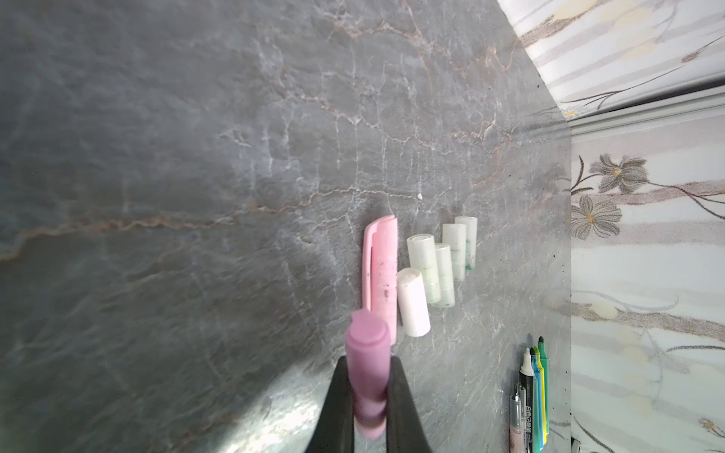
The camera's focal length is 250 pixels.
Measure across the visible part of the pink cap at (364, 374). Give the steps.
True size ≈ 1.2 cm
Edge pixels: (348, 374), (389, 374)
Apparent size = 389 − 348 = 41 px
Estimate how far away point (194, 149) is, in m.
0.08
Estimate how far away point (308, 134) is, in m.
0.10
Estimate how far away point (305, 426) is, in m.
0.10
